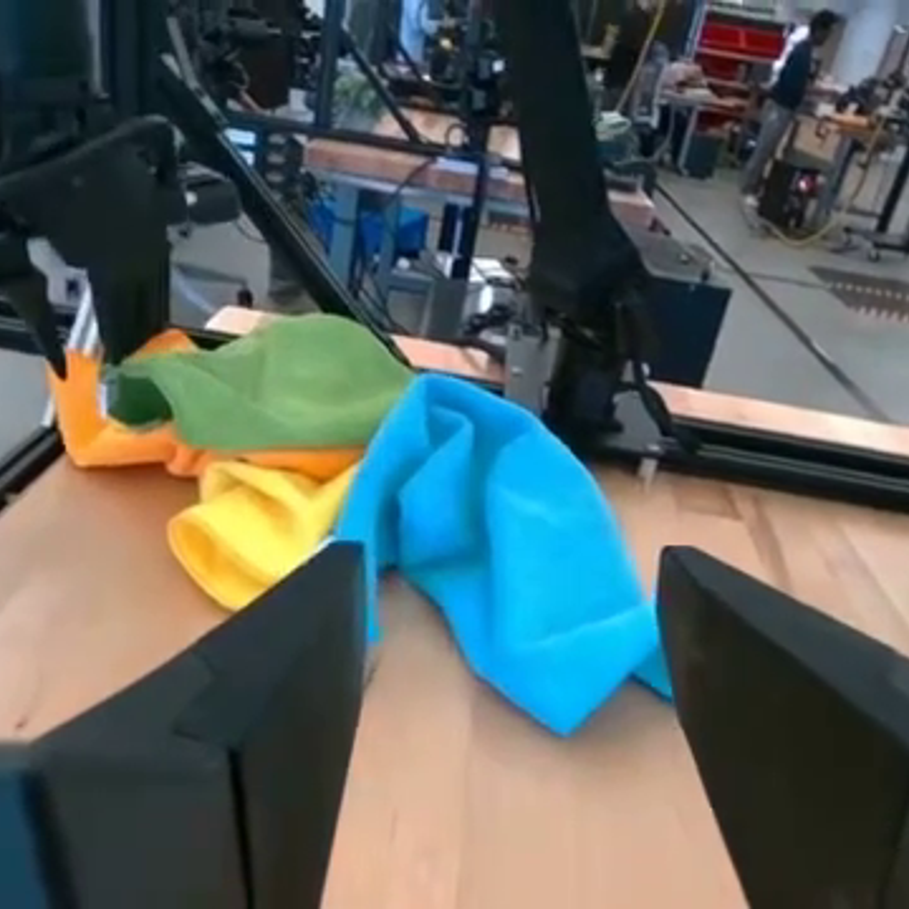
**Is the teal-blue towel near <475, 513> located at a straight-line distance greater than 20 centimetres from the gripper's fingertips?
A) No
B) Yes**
B)

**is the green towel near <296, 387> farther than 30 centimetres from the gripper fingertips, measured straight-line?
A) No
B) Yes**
B)

